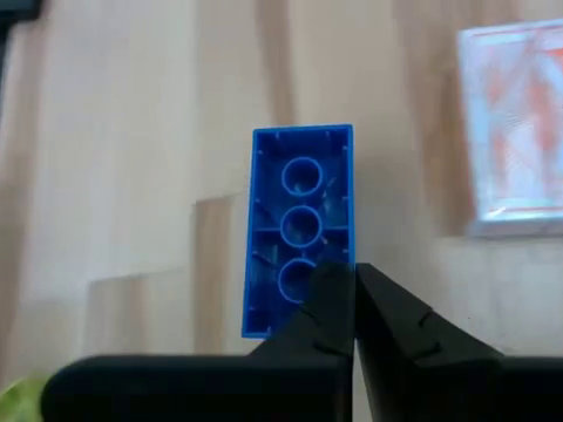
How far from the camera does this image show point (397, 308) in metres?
0.07

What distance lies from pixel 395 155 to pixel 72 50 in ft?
0.46

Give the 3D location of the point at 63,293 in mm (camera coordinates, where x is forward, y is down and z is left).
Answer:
(139, 29, 75)

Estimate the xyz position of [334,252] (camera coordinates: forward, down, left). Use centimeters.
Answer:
(11.0, 1.2, -1.6)

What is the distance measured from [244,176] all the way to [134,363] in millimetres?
100

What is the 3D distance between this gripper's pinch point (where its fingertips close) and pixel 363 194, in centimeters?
2.9

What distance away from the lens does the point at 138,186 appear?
143mm

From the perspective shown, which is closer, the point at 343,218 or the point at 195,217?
the point at 343,218

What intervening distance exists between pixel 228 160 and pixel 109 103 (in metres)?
0.06

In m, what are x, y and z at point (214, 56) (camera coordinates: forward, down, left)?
(0.149, -0.059, 0.025)

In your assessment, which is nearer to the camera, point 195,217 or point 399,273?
point 399,273

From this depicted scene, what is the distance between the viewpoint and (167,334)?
12.6 cm

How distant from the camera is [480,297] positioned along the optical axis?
0.10 metres

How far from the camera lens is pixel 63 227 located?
0.479 feet

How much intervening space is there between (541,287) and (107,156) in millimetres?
152

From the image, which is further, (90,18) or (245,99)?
(90,18)

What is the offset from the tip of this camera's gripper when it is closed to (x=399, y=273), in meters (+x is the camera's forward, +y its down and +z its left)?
(0.005, 0.000, -0.014)

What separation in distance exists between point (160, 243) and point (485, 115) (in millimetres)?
109

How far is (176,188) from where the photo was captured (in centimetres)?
13.9

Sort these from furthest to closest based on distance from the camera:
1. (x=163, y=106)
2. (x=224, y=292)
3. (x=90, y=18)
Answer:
1. (x=90, y=18)
2. (x=163, y=106)
3. (x=224, y=292)

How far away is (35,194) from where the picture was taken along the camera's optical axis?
0.502ft

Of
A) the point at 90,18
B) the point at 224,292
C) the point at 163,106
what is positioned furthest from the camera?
the point at 90,18

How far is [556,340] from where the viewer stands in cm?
9.8

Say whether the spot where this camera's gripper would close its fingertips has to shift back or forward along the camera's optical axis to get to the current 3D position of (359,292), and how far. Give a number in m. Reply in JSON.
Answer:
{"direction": "back", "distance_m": 0.020}

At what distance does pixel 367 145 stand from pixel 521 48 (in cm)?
5.1

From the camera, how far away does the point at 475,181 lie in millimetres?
97

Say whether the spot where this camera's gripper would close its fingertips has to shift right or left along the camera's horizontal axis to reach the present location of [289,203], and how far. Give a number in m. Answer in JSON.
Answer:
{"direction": "left", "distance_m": 0.019}
